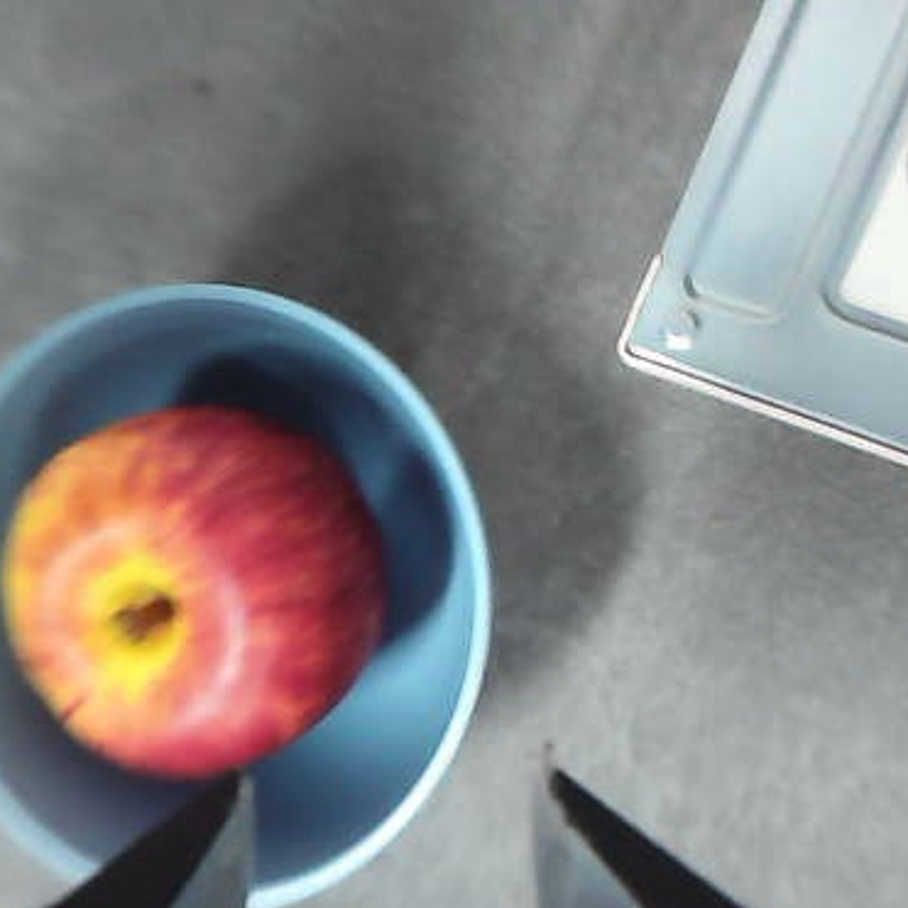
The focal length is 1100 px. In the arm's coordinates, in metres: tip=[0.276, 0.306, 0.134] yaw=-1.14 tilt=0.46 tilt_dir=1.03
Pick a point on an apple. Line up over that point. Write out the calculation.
Apple: at (194, 586)
Where the gripper would land: (542, 703)
Offset right in the picture ≈ -0.055 m
Offset up in the picture ≈ 0.025 m
Picture right, in the arm's axes = (cos(yaw), sin(yaw)) = (cos(-1.14), sin(-1.14)) = (0.418, -0.909)
Picture up, in the arm's axes = (-sin(yaw), cos(yaw)) = (0.909, 0.418)
Move = offset right × picture right + offset up × picture up = -0.055 × (0.418, -0.909) + 0.025 × (0.909, 0.418) = (0.000, 0.060) m
Target = tip + move = (0.276, 0.306) + (0.000, 0.060) = (0.276, 0.366) m
Length of the move = √(0.000² + 0.060²) = 0.060 m
Lined up before the move (within 0.02 m)? 0.060 ≥ 0.02, so no
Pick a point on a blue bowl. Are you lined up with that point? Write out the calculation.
Blue bowl: at (346, 784)
Where the gripper would land: (542, 703)
Offset right in the picture ≈ -0.038 m
Offset up in the picture ≈ -0.016 m
Picture right, in the arm's axes = (cos(yaw), sin(yaw)) = (cos(-1.14), sin(-1.14)) = (0.418, -0.909)
Picture up, in the arm's axes = (-sin(yaw), cos(yaw)) = (0.909, 0.418)
Move = offset right × picture right + offset up × picture up = -0.038 × (0.418, -0.909) + (-0.016) × (0.909, 0.418) = (-0.030, 0.028) m
Target = tip + move = (0.276, 0.306) + (-0.030, 0.028) = (0.246, 0.334) m
Length of the move = √((-0.030)² + 0.028²) = 0.041 m
Lined up (within 0.02 m)? 0.041 ≥ 0.02, so no
